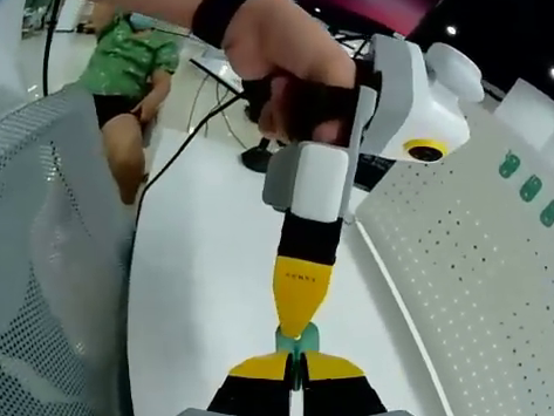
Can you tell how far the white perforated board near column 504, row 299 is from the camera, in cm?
22.5 cm
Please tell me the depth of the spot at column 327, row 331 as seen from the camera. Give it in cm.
27.9 cm
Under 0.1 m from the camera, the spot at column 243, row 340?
No
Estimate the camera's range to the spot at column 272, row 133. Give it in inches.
5.8 in
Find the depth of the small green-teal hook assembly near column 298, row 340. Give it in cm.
11.9 cm
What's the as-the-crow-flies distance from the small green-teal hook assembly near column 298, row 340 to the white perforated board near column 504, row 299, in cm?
33.7 cm
